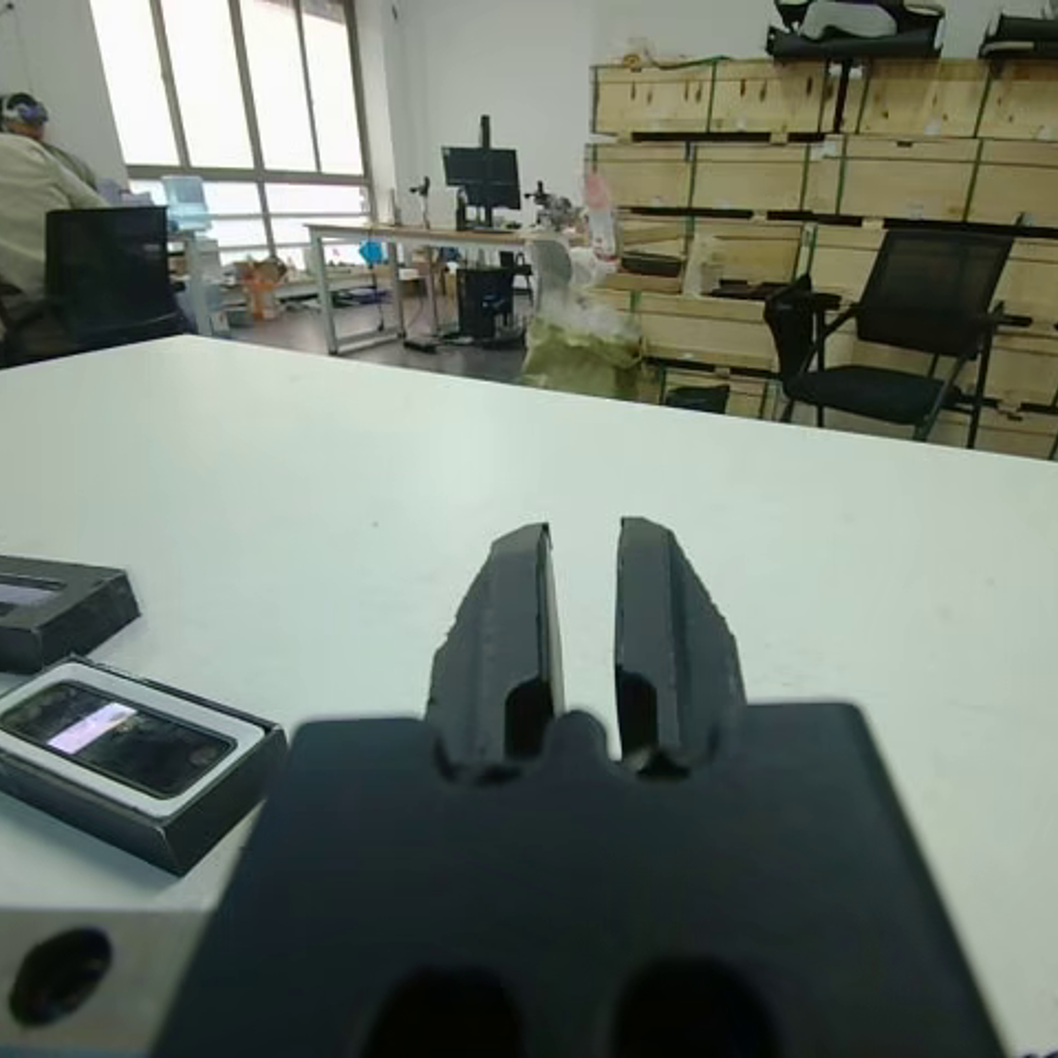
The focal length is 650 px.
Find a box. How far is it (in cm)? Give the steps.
Location: (177, 838)
Edge pixels: (75, 827), (144, 682)
Apparent span = √((144 - 75)² + (827 - 682)²) = 161 px
Real span ≈ 5.3 cm
Depth = focal length × real span / apparent span = 650 × 5.3 / 161 = 21.4 cm
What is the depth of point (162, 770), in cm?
20.9
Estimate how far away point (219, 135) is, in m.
4.385
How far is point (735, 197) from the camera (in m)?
2.768
